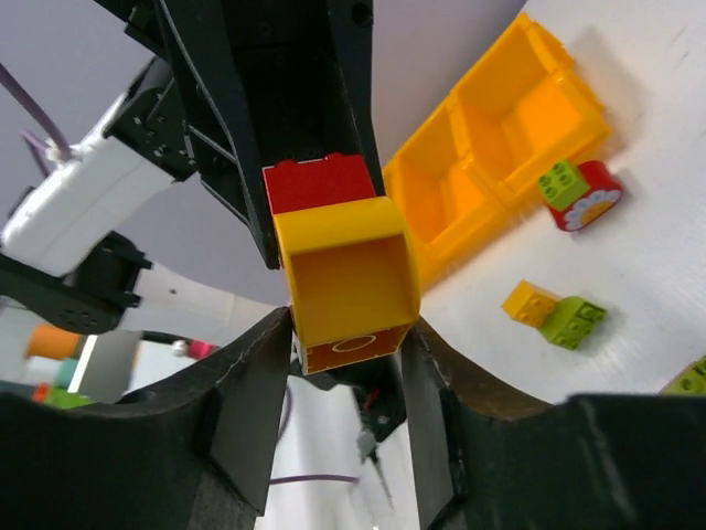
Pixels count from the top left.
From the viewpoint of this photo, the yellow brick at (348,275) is 4 inches away.
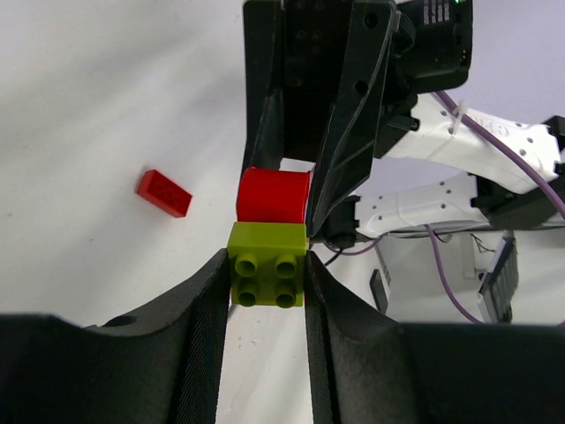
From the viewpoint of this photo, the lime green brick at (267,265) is 5 inches away.
